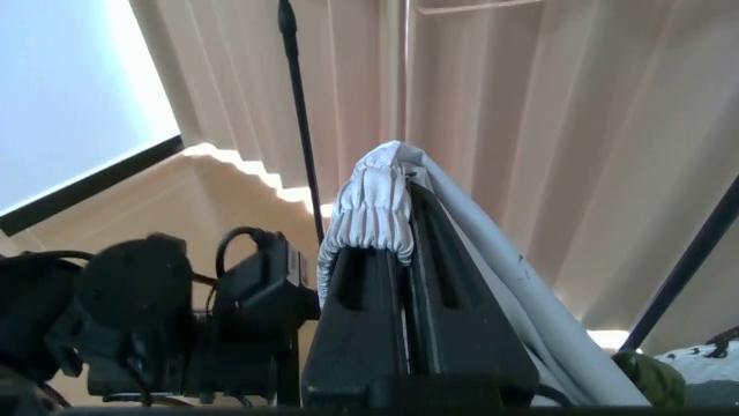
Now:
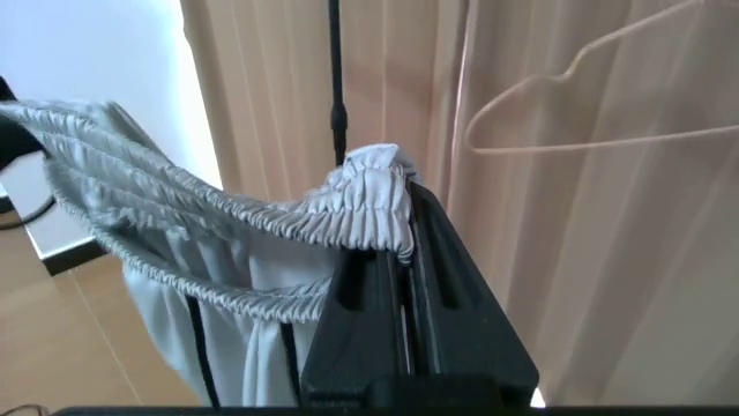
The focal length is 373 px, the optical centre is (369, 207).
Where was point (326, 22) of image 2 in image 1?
out of view
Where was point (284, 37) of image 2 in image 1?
out of view
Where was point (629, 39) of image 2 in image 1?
out of view
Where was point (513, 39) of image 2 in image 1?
out of view
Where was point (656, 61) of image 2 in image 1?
out of view
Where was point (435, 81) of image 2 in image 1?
out of view
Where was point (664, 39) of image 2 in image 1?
out of view
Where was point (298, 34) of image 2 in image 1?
out of view
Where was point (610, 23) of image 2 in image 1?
out of view
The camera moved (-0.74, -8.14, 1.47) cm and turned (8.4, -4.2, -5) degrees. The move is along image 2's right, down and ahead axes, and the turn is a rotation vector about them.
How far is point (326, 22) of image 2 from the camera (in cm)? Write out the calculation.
In image 1: out of view, so can't triangulate
Estimated depth: about 92.0 cm
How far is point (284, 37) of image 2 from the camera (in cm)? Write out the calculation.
In image 1: out of view, so can't triangulate
Estimated depth: about 102.9 cm
